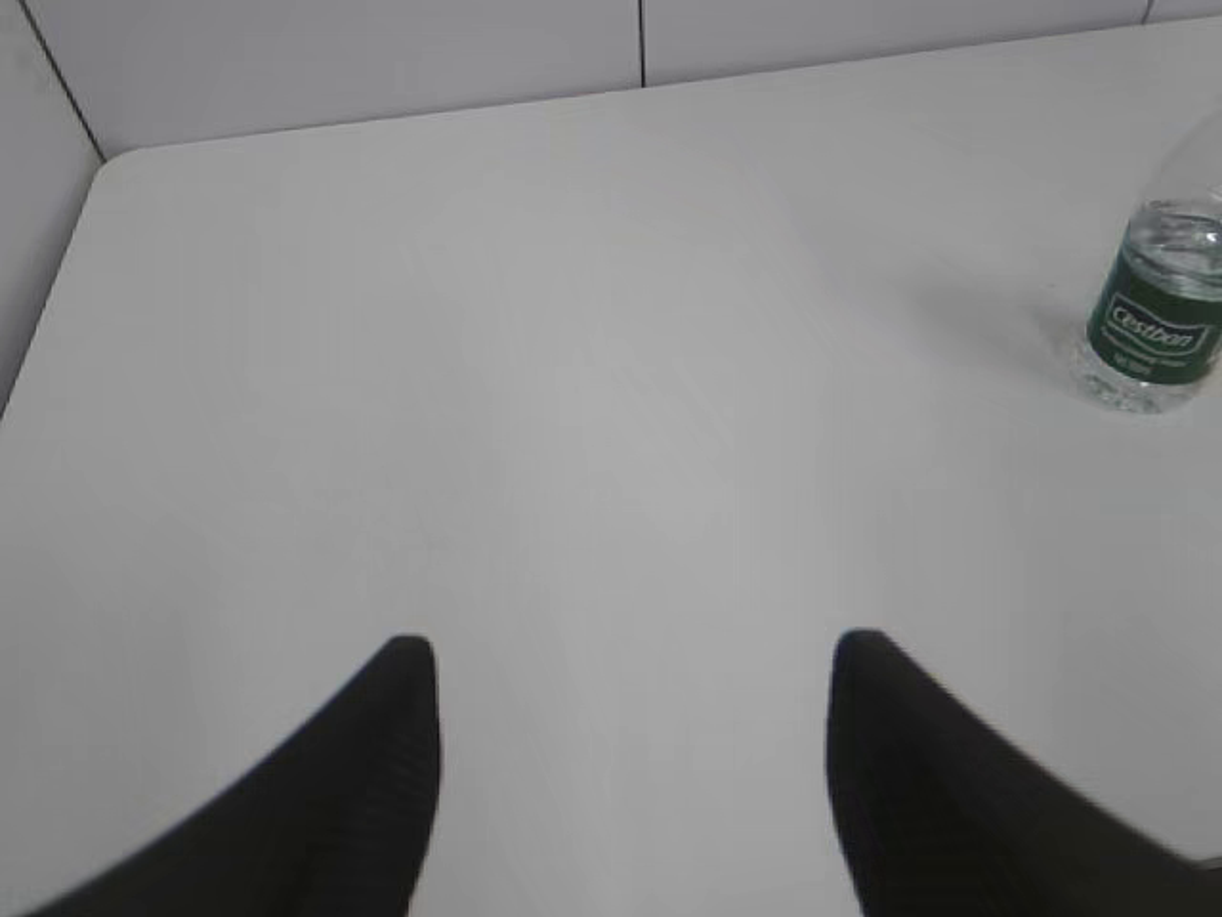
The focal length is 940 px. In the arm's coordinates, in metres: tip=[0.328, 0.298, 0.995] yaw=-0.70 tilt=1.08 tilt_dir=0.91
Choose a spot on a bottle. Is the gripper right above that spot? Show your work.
Bottle: pixel (1150, 316)
Where the gripper would land: below the picture
Gap right in the picture ≈ 0.221 m
Gap up in the picture ≈ 0.265 m
Picture right, in the arm's axes = (cos(yaw), sin(yaw)) = (cos(-0.70), sin(-0.70)) = (0.765, -0.644)
Picture up, in the arm's axes = (-sin(yaw), cos(yaw)) = (0.644, 0.765)
Move = gap right · picture right + gap up · picture up = 0.221 · (0.765, -0.644) + 0.265 · (0.644, 0.765) = (0.340, 0.060) m
Goal = tip + move = (0.328, 0.298) + (0.340, 0.060) = (0.668, 0.358) m
Distance to move = √(0.340² + 0.060²) = 0.345 m
Lined up (within 0.02 m)? 0.345 ≥ 0.02, so no
